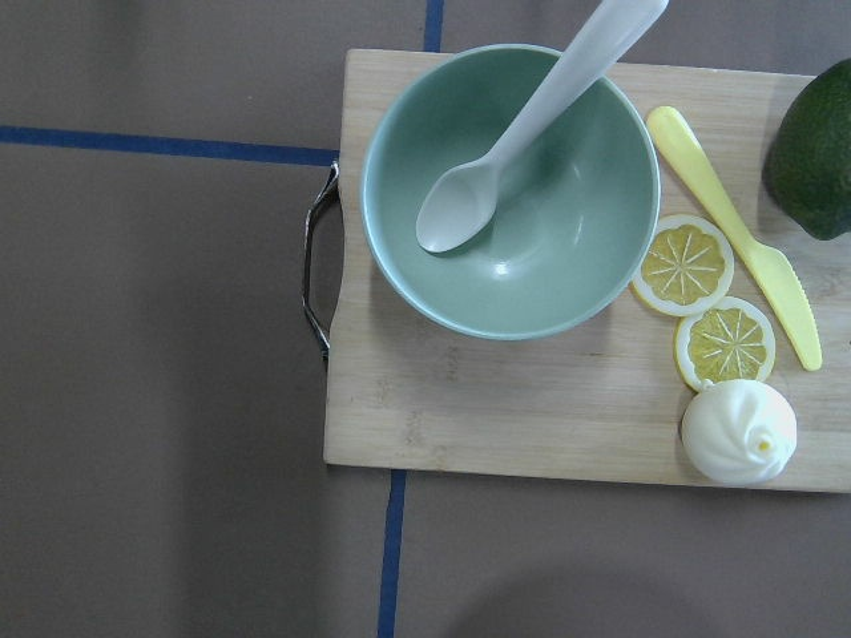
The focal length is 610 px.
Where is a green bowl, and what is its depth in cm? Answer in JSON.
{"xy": [563, 246], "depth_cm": 32.5}
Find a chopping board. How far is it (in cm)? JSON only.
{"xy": [583, 404], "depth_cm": 35.7}
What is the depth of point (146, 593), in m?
0.365
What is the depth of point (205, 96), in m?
0.361
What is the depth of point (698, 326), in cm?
35.4
